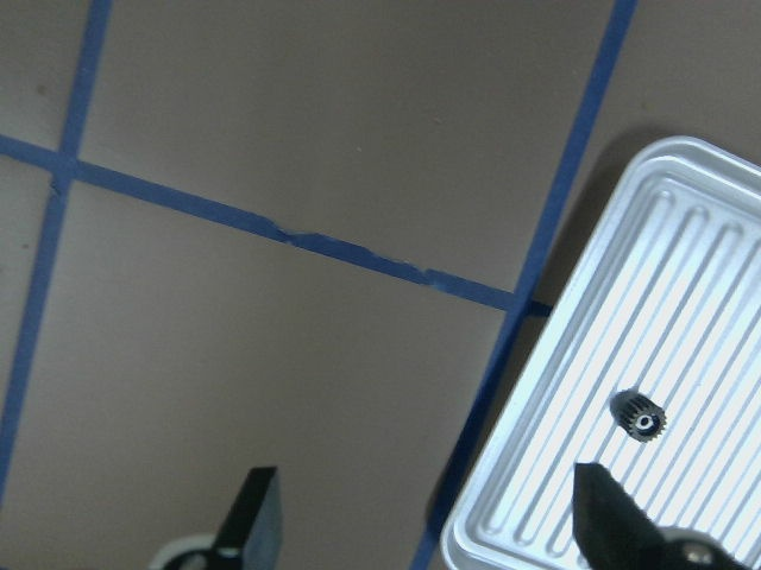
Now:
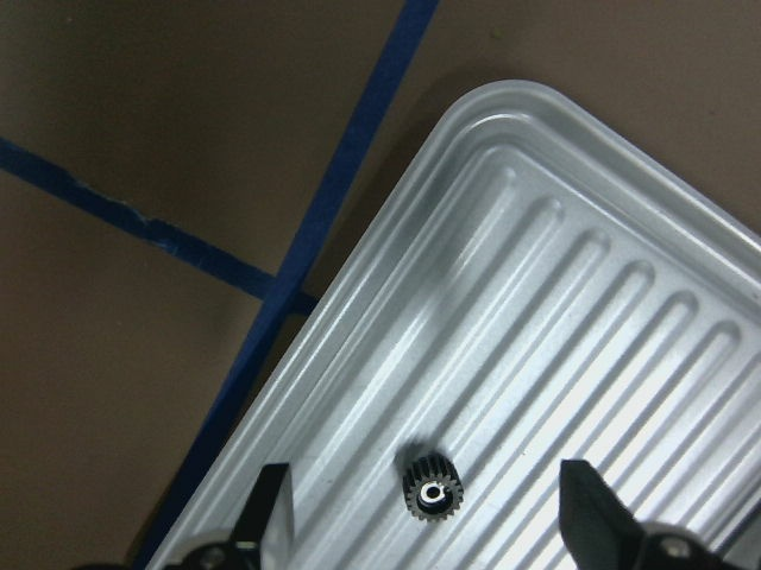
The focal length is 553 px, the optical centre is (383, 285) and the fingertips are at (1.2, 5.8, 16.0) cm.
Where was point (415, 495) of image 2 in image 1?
[634, 425]
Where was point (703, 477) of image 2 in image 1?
out of view
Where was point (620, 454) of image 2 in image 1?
out of view
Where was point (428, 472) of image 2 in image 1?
[641, 407]
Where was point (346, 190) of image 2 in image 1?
[556, 227]
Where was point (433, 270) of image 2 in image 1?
[624, 269]
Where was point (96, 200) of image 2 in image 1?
[388, 263]
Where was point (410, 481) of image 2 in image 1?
[629, 415]
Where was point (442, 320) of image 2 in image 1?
[634, 302]
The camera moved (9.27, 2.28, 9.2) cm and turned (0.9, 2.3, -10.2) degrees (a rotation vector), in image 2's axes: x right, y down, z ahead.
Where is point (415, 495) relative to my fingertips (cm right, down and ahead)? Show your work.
In image 1: (634, 425)
Lens distortion: small
Corrected for the turn = (634, 425) rotated by (-0.9, -2.3, 10.2) degrees = (580, 472)
Shift in x = 580 - 415 = 165 px
Pixels from centre = 580 - 383 = 197 px
Depth = (focal length * move right - pixels from centre * move ahead) / shift = (553 * 9.27 - 197 * 9.2) / 165 = (5126.31 - 1812.4) / 165 = 3313.91 / 165 = 20.1 cm
Right of the camera = (x - centre x) * depth / focal length = (415 - 383) * 20.1 / 553 = 1.2 cm
Down from the camera = (y - centre y) * depth / focal length = (495 - 285) * 20.1 / 553 = 7.6 cm
Offset = (right, down, depth) - fingertips = (1.2, 7.6, 20.1) - (1.2, 5.8, 16.0) = (0.0, 1.8, 4.1) cm
Between the fingers? no
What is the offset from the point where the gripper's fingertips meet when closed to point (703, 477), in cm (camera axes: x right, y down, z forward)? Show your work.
In image 1: out of view, so can't triangulate
Estimated depth: about 21.1 cm
Right of the camera = (x - centre x) * depth / focal length = (703 - 383) * 21.1 / 553 = 12.2 cm
Down from the camera = (y - centre y) * depth / focal length = (477 - 285) * 21.1 / 553 = 7.3 cm
Offset = (right, down, depth) - fingertips = (12.2, 7.3, 21.1) - (1.2, 5.8, 16.0) = (11.0, 1.5, 5.1) cm
Between the fingers? no
